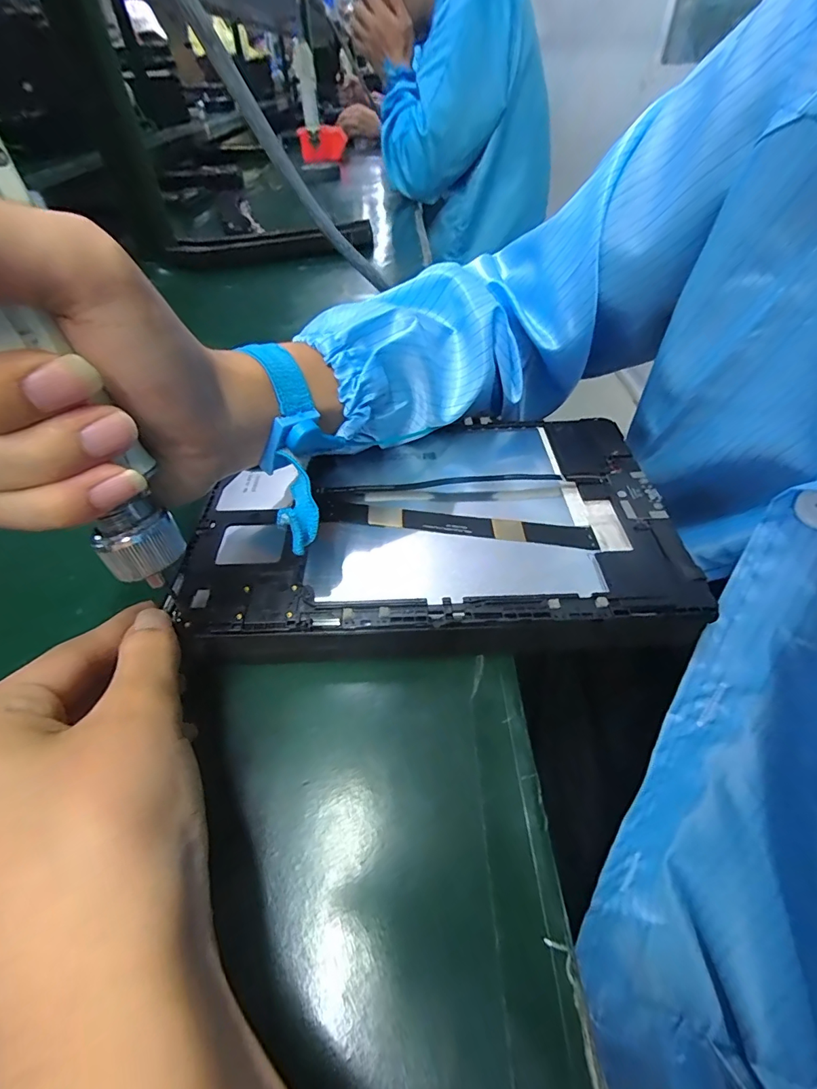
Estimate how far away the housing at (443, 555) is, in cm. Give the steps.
Edge pixels: (174, 599), (702, 571)
True span ≈ 28.5 cm
Span in the image = √((702 − 174)² + (599 − 571)²) = 529 px
Focal length ≈ 450 px
Depth = focal length × true span / span in the image = 450 × 28.5 / 529 = 24.2 cm
